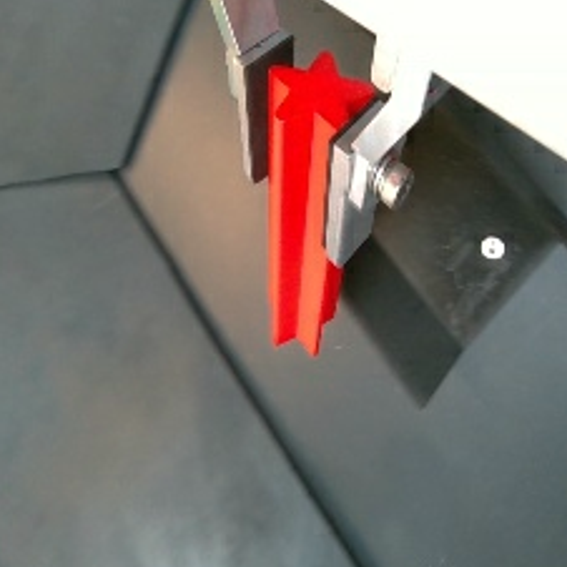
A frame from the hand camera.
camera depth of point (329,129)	4.8 inches.
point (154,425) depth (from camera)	12.6 inches.
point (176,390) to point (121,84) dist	8.1 inches.
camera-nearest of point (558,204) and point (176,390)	Point (558,204).
